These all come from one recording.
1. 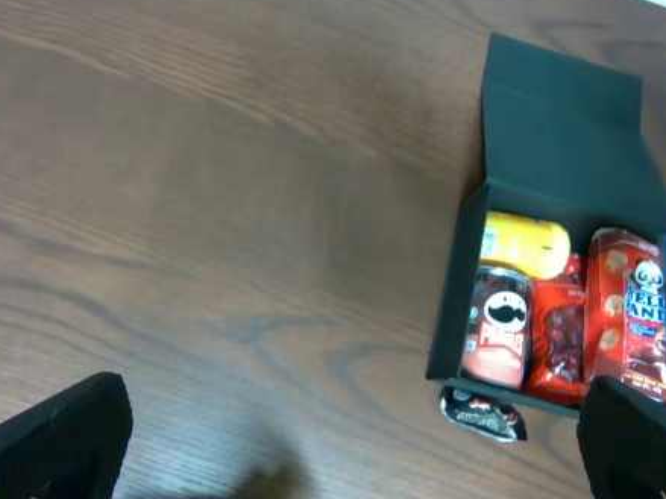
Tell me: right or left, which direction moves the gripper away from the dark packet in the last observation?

left

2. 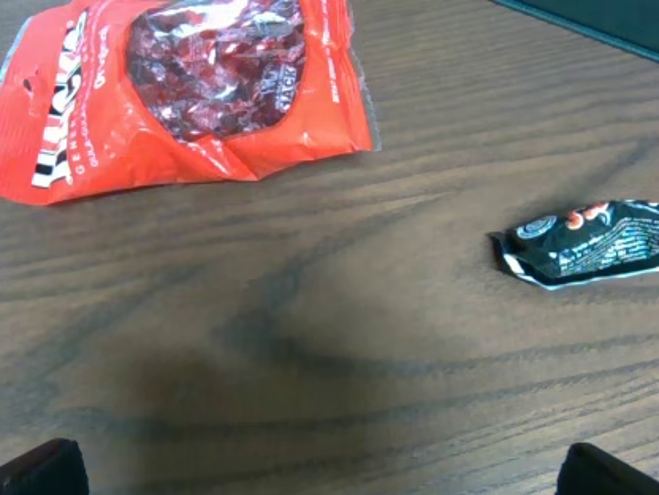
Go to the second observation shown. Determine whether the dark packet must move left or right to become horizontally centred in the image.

left

